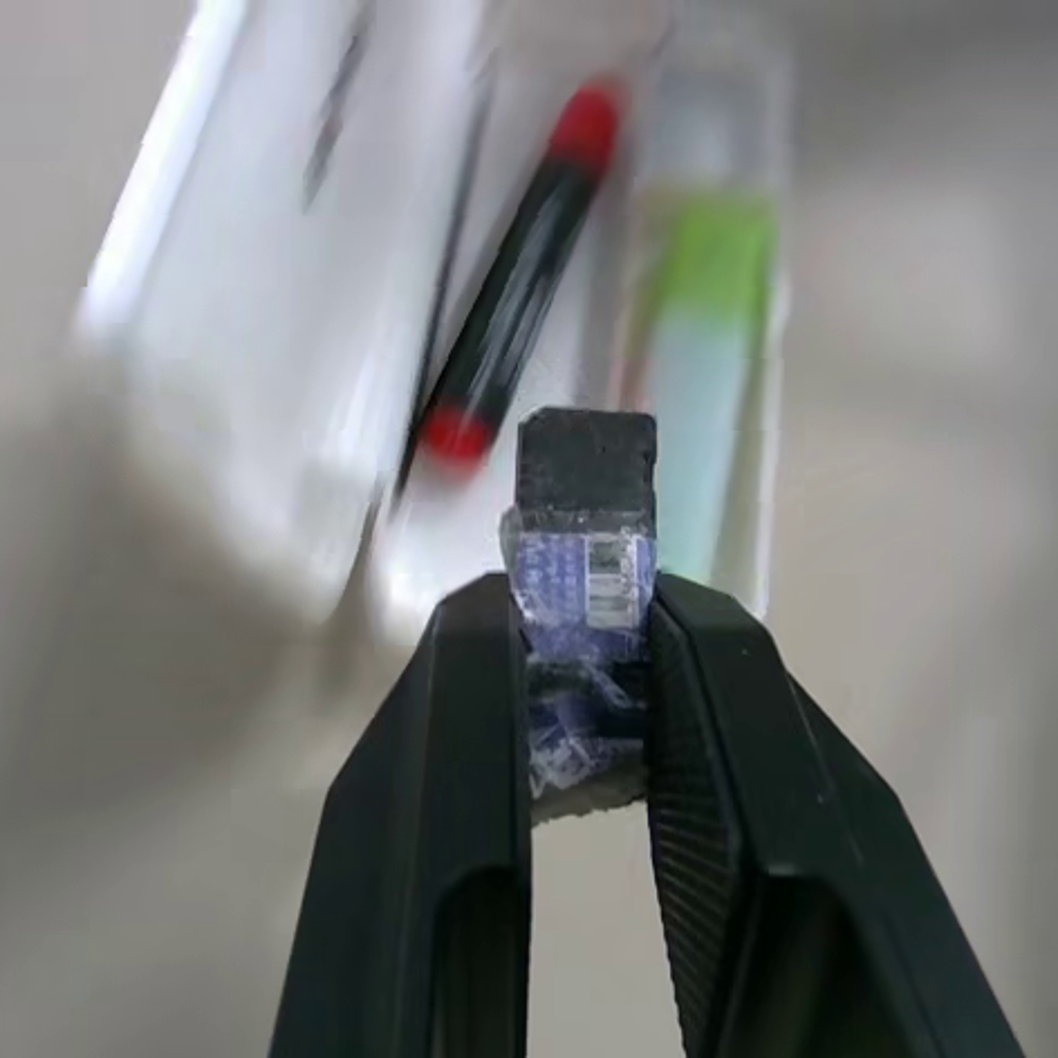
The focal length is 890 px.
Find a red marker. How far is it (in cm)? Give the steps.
Pixel: (460, 424)
Opposite edges: (496, 254), (557, 282)
Size in pixels = sqrt((557 - 496)^2 + (282 - 254)^2) = 67 px
Real size: about 1.8 cm
Depth = focal length * real size / size in pixels = 890 * 1.8 / 67 = 23.9 cm
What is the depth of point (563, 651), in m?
0.087
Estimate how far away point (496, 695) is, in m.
0.071
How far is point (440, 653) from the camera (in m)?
0.077
